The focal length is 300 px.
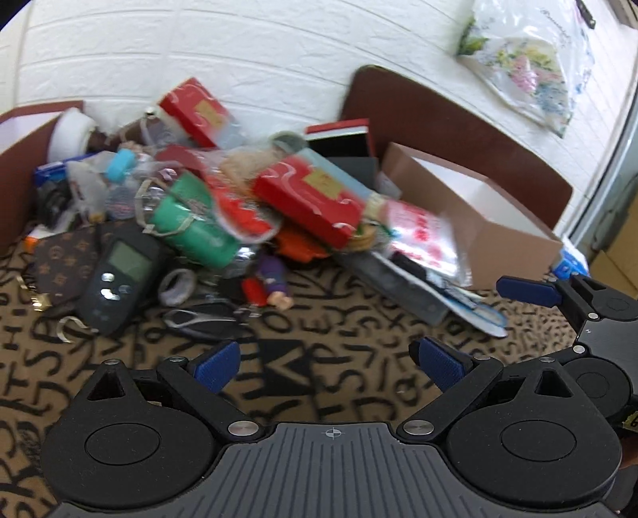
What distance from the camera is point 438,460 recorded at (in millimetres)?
48

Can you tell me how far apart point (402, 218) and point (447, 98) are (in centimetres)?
35.2

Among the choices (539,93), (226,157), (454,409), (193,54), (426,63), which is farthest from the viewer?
(539,93)

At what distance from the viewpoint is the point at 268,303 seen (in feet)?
0.854

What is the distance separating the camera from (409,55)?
42.2cm

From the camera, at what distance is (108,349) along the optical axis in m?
0.174

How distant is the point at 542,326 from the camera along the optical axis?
0.405 m

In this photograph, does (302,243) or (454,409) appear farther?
(302,243)

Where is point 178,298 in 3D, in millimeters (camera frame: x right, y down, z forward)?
(-129, 24, 231)

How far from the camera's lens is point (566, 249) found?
2.010 feet

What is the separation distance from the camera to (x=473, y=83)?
1.577ft

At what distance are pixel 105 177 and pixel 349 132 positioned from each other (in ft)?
1.084

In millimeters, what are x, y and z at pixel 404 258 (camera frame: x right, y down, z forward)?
(76, -12, 300)

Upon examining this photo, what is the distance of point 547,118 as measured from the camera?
53.4 cm

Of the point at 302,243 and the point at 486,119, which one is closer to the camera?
the point at 302,243

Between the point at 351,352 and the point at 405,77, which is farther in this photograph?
the point at 405,77

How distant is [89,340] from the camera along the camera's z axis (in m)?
0.171

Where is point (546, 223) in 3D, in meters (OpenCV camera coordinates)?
(0.725, -0.156, 0.798)

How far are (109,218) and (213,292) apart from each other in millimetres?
131

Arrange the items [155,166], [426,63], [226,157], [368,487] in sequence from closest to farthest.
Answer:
1. [368,487]
2. [155,166]
3. [226,157]
4. [426,63]

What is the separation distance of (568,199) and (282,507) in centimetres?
111.9

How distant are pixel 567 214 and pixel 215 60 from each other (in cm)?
122.5

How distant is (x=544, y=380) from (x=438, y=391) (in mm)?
194
